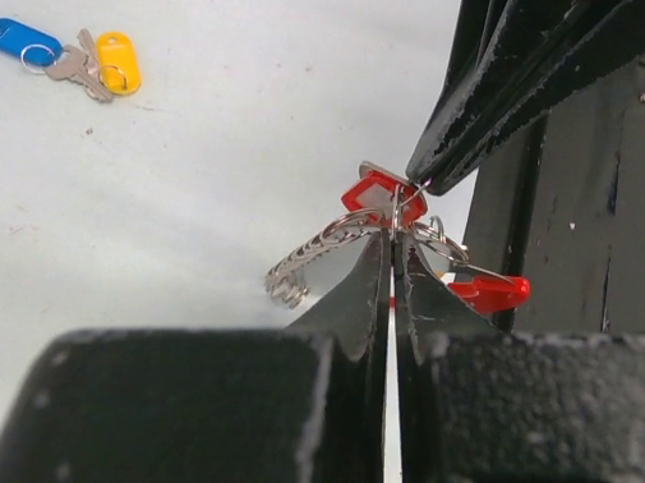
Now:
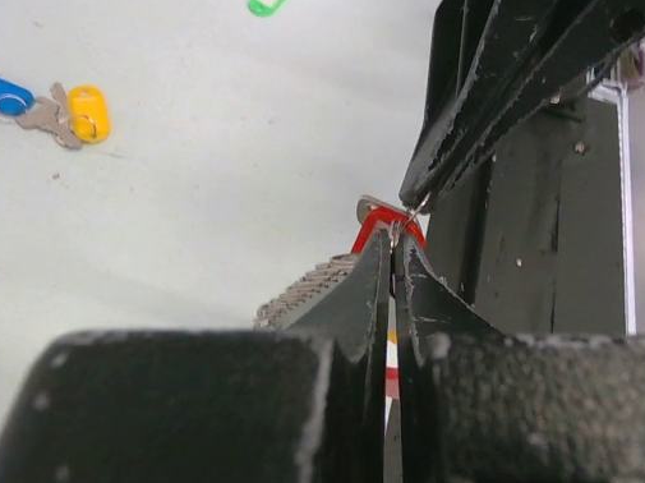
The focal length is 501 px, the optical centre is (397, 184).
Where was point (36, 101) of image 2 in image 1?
[64, 50]
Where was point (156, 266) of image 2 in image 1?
[194, 226]
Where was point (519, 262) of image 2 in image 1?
[572, 225]
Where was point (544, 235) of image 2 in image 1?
[601, 195]
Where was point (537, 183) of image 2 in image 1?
[595, 137]
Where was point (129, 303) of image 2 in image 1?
[169, 264]
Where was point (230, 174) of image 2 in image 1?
[266, 128]
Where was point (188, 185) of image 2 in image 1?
[223, 141]
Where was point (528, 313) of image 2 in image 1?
[579, 280]
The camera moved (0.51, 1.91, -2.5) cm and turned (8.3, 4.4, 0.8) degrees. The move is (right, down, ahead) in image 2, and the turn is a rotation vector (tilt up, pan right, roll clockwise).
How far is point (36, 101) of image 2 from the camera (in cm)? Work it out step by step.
Match in image 1: (64, 50)
Lens distortion: small
With the camera's turn undone = (64, 50) rotated by (-8.3, -4.4, -0.8) degrees = (14, 125)
Disparity in y = 125 − 101 = 24 px
Pixels from centre = 125 − 184 = -59 px
Depth = (focal length × move down − pixels from centre × move ahead) ÷ disparity = (501 × 1.91 − (-59) × (-2.5)) ÷ 24 = (956.91 − 147.5) ÷ 24 = 809.41 ÷ 24 = 33.7 cm
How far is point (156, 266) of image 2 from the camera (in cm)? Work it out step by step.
Match in image 1: (194, 226)
Lens distortion: small
With the camera's turn undone = (194, 226) rotated by (-8.3, -4.4, -0.8) degrees = (143, 307)
Disparity in y = 307 − 266 = 41 px
Pixels from centre = 307 − 184 = 123 px
Depth = (focal length × move down − pixels from centre × move ahead) ÷ disparity = (501 × 1.91 − 123 × (-2.5)) ÷ 41 = (956.91 − (-307.5)) ÷ 41 = 1264.41 ÷ 41 = 30.8 cm
